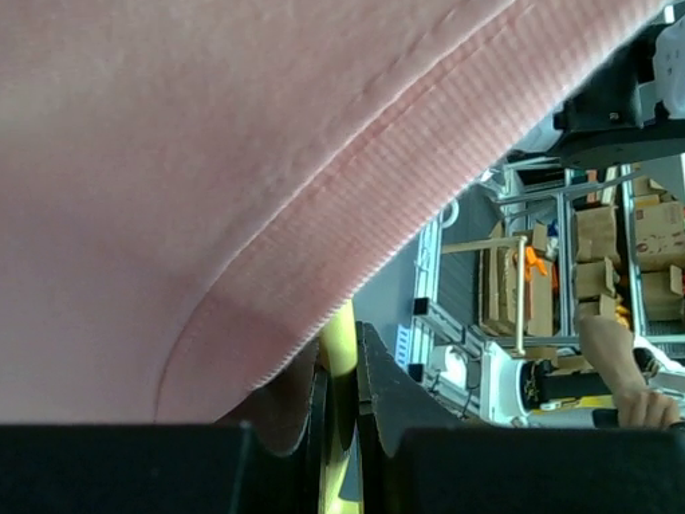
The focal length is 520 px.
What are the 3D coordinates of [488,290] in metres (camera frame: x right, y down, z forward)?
(0.874, 0.201, 3.105)

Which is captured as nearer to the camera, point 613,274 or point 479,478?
point 479,478

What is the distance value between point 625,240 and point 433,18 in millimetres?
3869

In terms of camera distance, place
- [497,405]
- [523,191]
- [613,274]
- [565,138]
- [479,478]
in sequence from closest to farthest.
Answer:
[479,478] → [565,138] → [497,405] → [613,274] → [523,191]

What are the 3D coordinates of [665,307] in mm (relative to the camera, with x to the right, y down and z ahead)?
(2078, 328, 3286)

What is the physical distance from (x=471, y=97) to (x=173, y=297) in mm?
56

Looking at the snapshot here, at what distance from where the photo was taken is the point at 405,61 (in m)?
0.072

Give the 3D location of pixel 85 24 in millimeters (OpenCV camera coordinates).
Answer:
(-36, -32, 74)

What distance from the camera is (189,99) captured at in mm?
77

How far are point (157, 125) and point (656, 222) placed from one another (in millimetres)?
3936

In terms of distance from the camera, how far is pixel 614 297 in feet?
11.139

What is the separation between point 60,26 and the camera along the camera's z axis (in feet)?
0.245

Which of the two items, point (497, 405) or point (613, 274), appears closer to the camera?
point (497, 405)

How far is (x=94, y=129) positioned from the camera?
8.1cm

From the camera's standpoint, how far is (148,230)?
0.086m

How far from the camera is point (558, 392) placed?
0.964 meters

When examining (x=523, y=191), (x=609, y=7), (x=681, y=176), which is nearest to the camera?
(x=609, y=7)

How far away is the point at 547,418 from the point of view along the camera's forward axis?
1.037 m

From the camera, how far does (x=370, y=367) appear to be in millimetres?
99

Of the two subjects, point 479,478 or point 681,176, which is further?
point 681,176

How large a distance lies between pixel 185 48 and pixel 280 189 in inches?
0.91

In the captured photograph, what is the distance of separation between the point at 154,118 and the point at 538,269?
3.560m

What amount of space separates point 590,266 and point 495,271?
2.749ft
